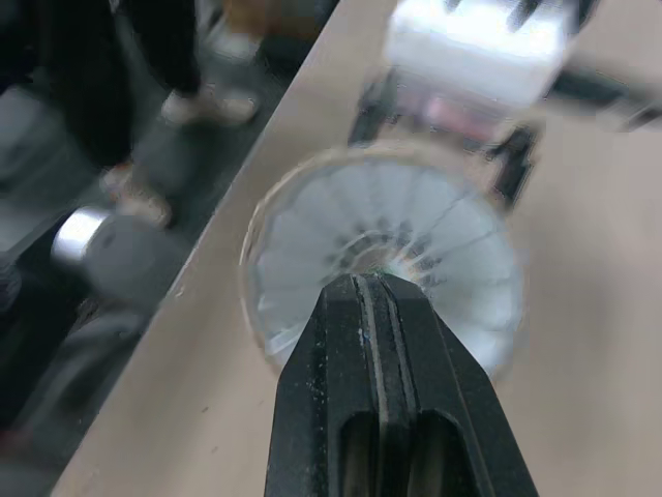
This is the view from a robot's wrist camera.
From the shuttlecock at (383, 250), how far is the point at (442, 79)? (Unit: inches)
1.9 inches
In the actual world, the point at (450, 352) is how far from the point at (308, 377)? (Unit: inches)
0.9 inches
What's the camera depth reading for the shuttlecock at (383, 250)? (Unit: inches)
4.3 inches
